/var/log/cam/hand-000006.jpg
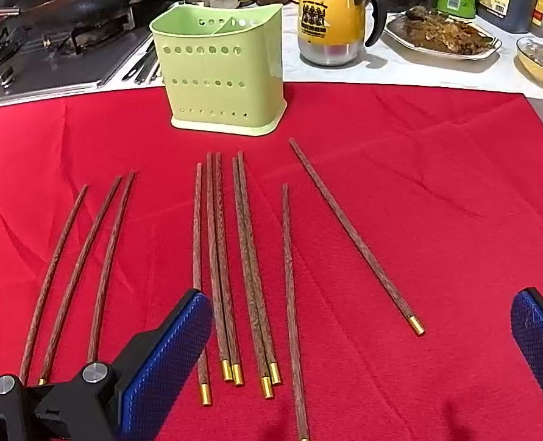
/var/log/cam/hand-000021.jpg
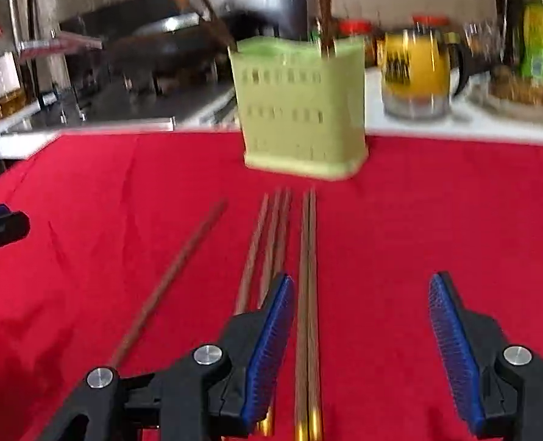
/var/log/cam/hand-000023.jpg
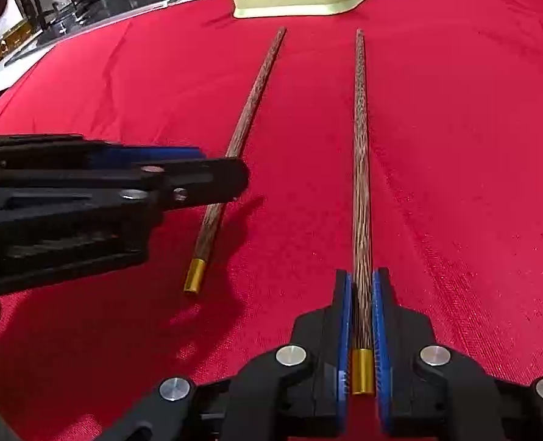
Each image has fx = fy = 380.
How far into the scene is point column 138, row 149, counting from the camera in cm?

Approximately 16.2 cm.

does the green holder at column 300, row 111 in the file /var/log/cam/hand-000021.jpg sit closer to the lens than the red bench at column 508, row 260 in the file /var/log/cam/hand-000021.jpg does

No.

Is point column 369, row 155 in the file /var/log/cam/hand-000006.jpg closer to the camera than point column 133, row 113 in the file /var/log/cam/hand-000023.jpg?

No.

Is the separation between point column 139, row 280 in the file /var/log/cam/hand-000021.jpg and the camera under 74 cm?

Yes.

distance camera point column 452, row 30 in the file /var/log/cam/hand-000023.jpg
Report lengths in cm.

Approximately 23.0 cm.

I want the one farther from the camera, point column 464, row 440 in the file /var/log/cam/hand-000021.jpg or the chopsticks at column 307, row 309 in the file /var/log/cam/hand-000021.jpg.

The chopsticks at column 307, row 309 in the file /var/log/cam/hand-000021.jpg.

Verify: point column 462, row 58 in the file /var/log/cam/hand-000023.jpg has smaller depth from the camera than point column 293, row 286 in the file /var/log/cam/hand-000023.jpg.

No.

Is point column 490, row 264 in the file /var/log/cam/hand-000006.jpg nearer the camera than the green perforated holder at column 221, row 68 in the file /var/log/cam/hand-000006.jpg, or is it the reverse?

Point column 490, row 264 in the file /var/log/cam/hand-000006.jpg.

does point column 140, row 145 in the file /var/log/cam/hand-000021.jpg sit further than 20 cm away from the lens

Yes.

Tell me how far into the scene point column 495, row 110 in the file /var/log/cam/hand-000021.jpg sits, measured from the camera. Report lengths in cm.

Approximately 49.5 cm.

